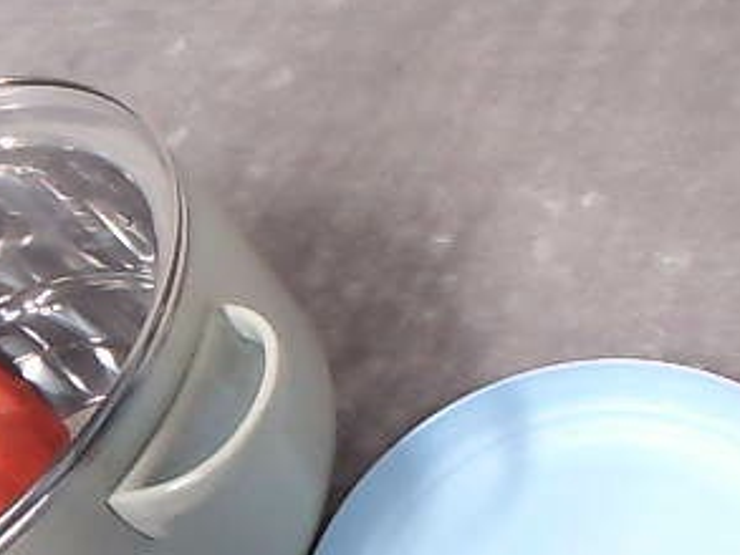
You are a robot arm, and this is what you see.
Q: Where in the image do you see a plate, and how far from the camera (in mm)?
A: (584, 548), 385 millimeters
